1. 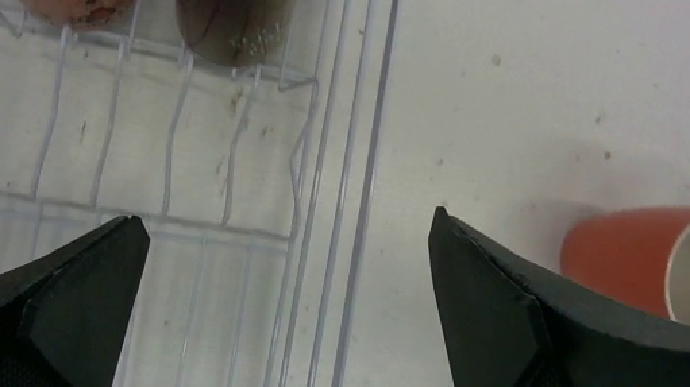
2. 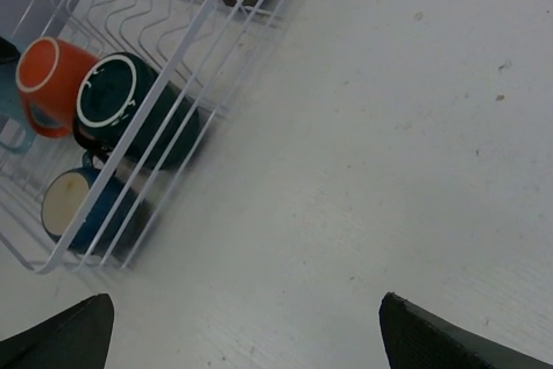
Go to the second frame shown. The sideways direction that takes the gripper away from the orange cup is right.
